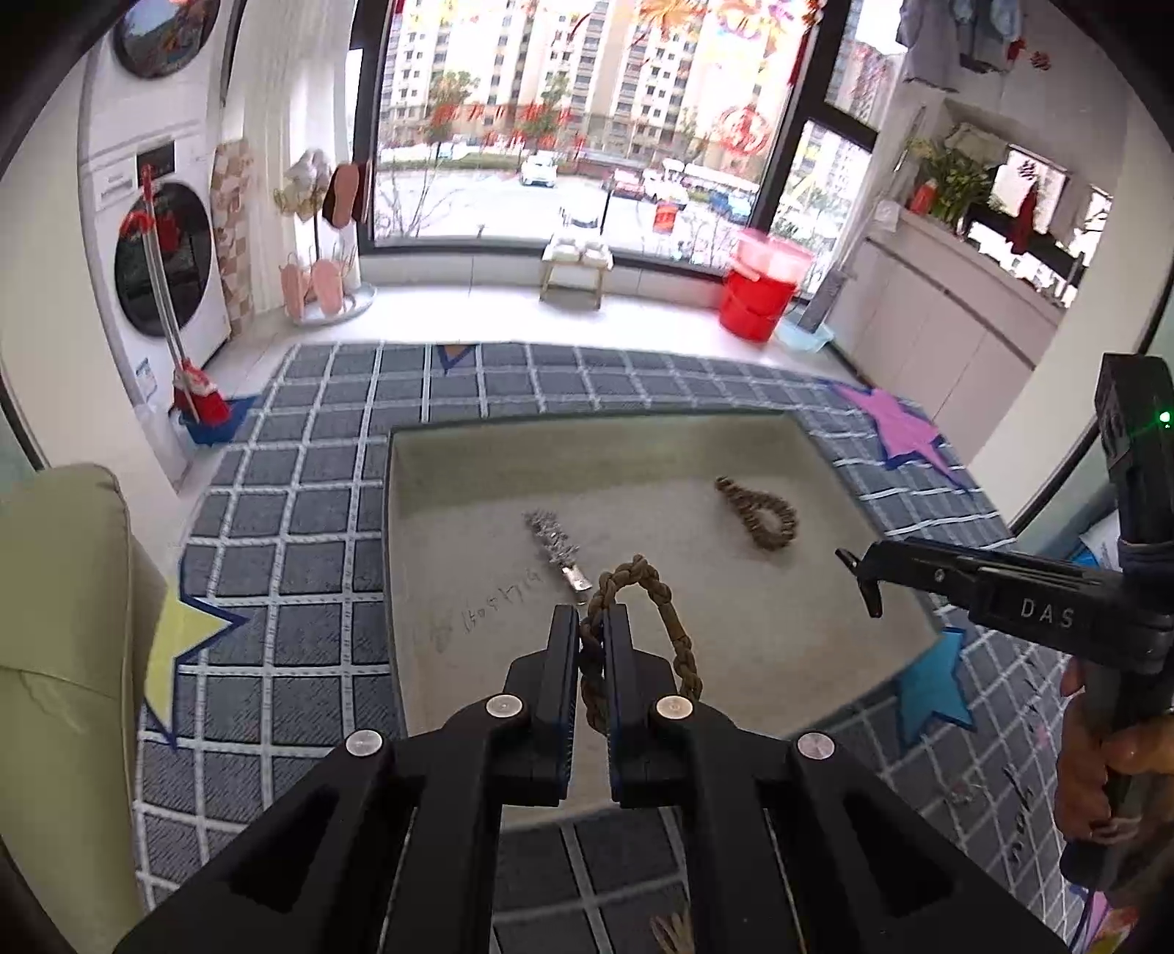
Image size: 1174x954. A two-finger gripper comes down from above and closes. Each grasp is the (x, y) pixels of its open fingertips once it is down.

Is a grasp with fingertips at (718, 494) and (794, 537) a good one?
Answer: No

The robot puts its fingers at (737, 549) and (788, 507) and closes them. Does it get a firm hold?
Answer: Yes

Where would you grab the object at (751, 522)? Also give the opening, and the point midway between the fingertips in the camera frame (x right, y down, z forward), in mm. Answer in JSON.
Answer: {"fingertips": [[710, 476], [790, 556]], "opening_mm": 76, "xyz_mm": [103, 8, 282]}

